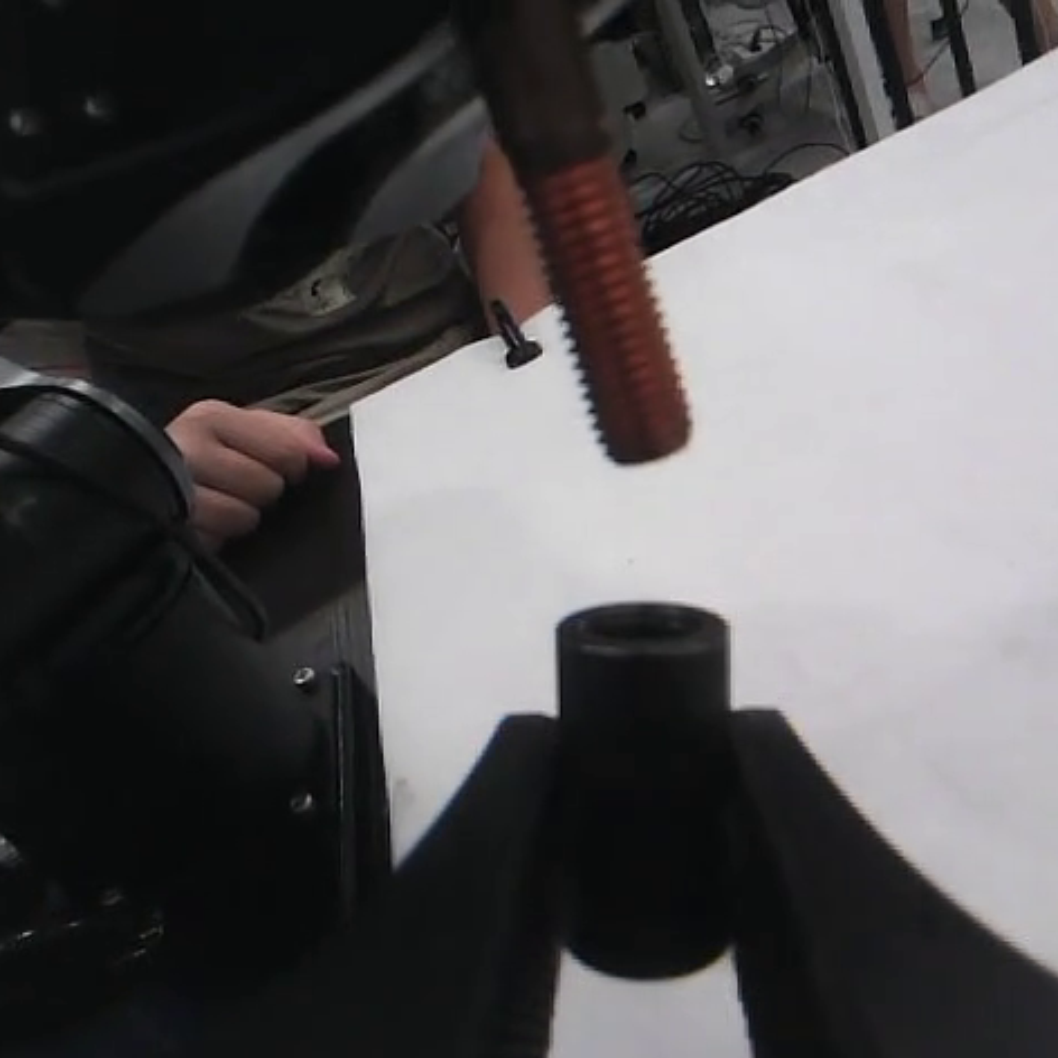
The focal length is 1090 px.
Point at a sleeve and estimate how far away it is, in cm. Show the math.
Pixel: (639, 673)
Edges: (645, 604), (645, 978)
Span in pixels = 978 - 604 = 374 px
Real span: about 3.8 cm
Distance = focal length * real span / span in pixels = 1090 * 3.8 / 374 = 11.1 cm
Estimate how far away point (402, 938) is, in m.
0.075
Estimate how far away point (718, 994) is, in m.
0.285
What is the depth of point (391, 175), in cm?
13.7
